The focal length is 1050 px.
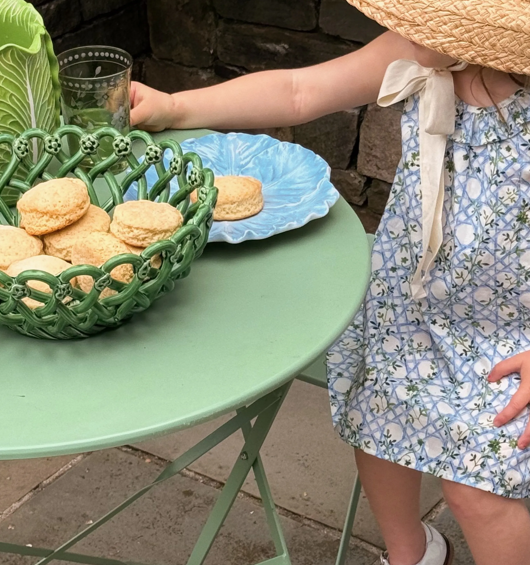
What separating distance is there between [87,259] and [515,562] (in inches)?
34.0

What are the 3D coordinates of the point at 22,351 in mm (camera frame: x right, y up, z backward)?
(-273, -78, -1194)

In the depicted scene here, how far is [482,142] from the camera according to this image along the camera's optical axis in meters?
1.54

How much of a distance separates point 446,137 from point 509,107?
107mm

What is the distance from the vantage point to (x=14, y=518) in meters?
2.29

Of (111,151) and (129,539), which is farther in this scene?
(129,539)

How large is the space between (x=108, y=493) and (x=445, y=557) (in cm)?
82

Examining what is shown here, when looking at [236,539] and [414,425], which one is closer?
[414,425]

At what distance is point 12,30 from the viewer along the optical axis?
1.56 m

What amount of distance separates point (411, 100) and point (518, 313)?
1.21 feet

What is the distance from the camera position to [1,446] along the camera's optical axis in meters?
1.05

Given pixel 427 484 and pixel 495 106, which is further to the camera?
pixel 427 484

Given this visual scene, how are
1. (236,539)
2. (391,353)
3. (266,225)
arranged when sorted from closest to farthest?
(266,225) → (391,353) → (236,539)

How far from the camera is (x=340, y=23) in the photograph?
2874 mm

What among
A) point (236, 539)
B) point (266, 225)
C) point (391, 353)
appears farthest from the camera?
point (236, 539)

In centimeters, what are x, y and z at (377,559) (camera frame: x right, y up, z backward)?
(23, -57, -214)

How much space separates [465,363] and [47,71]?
75 centimetres

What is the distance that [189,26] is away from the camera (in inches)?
125

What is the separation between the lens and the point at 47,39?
1504mm

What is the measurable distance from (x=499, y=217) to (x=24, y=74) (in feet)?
2.32

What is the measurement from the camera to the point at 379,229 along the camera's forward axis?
1748 mm

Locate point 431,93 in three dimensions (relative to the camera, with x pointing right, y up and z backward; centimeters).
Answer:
(24, 27, -152)

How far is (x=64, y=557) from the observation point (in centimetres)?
172
